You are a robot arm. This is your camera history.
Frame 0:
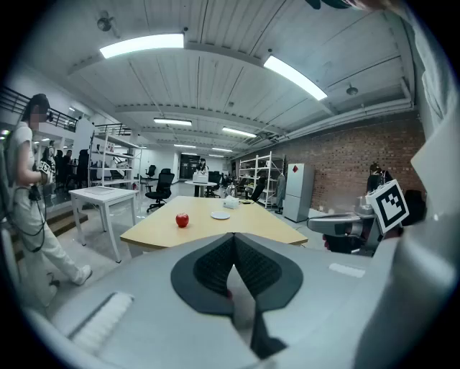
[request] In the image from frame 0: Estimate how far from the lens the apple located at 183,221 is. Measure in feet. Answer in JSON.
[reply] {"value_ft": 1.9}
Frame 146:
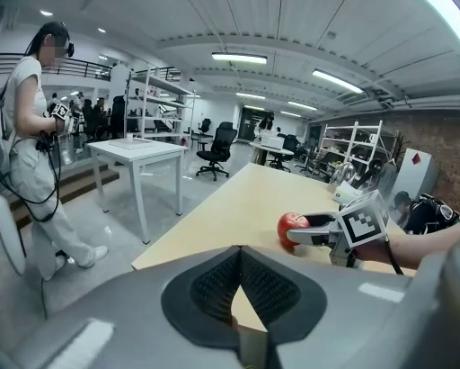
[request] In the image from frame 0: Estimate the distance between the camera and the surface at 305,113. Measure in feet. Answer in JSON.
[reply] {"value_ft": 7.5}
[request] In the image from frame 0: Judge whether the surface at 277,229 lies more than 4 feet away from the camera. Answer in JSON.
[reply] {"value": false}
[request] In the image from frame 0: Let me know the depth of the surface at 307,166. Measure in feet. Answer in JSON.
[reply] {"value_ft": 7.9}
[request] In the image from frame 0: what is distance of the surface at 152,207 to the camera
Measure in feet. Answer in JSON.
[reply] {"value_ft": 7.9}
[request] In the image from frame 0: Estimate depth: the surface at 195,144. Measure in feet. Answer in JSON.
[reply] {"value_ft": 17.5}
